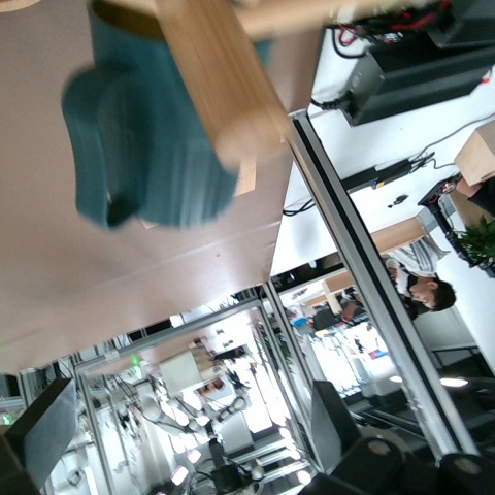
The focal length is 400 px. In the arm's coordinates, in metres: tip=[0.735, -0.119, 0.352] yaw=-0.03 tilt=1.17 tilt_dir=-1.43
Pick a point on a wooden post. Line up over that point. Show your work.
Wooden post: pixel (220, 76)
Where the gripper would land: (126, 215)
Error right in the image: about 0.045 m
Error up in the image: about 0.083 m
Image right, in the arm's axes = (cos(yaw), sin(yaw)) = (cos(-0.03), sin(-0.03)) = (1.000, -0.030)
Image up, in the arm's axes = (-sin(yaw), cos(yaw)) = (0.030, 1.000)
Move = error right * image right + error up * image up = 0.045 * (1.000, -0.030) + 0.083 * (0.030, 1.000) = (0.047, 0.082) m
Target = tip + move = (0.735, -0.119) + (0.047, 0.082) = (0.782, -0.037) m
Distance to move = sqrt(0.047^2 + 0.082^2) = 0.095 m
Lined up before moving (within 0.02 m)? 0.095 >= 0.02, so no
